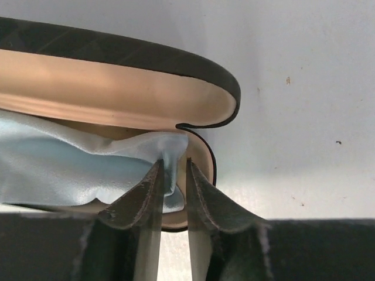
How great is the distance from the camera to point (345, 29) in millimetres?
132

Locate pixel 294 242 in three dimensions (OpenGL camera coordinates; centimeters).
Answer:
(1.3, -1.3, -3.2)

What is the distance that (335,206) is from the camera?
0.156 m

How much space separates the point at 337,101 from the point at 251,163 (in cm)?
5.8

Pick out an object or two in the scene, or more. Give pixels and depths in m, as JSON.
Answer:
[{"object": "light blue cloth", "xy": [44, 164], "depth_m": 0.146}]

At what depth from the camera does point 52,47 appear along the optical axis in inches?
3.30

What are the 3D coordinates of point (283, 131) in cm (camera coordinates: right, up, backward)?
(5.5, 0.5, -14.8)

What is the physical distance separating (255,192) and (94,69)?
11.8cm

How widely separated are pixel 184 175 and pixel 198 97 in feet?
0.153

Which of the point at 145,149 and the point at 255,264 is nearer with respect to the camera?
the point at 255,264

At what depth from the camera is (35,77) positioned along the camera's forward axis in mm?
133

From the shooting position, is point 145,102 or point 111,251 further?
point 145,102

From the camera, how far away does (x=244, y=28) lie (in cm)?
13.5

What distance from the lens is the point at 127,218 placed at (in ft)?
0.234

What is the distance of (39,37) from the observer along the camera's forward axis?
8.4 cm

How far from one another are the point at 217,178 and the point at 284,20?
0.314 feet

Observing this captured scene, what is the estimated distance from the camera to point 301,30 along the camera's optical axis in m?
0.134
